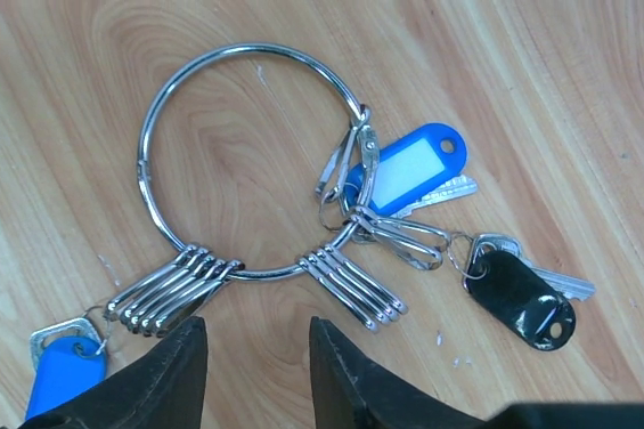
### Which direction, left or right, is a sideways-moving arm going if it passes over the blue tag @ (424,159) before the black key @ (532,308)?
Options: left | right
right

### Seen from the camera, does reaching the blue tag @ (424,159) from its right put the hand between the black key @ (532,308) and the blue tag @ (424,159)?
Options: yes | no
yes

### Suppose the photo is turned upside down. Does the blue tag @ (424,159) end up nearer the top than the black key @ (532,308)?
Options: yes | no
no

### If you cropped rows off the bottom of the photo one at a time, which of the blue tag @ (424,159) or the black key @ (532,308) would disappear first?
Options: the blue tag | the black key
the black key

